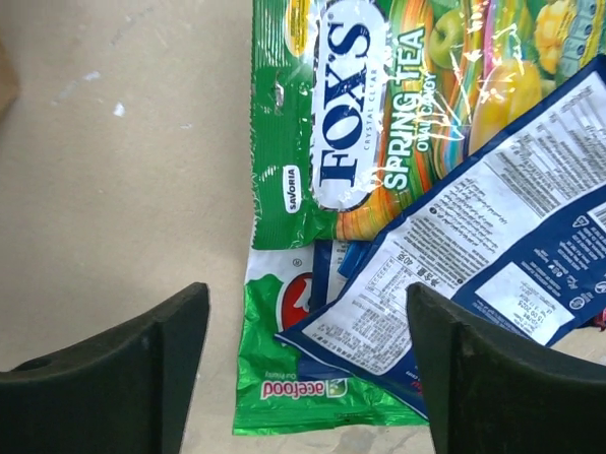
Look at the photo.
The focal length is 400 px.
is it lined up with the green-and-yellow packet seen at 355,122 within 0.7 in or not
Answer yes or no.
No.
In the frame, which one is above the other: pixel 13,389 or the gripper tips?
The gripper tips.
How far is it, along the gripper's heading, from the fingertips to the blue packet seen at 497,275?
37 mm.
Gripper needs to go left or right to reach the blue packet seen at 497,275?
Right.
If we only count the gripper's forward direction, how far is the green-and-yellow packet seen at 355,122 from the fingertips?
76 mm.
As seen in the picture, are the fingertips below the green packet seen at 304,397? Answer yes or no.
No.
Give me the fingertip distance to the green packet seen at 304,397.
118 mm.
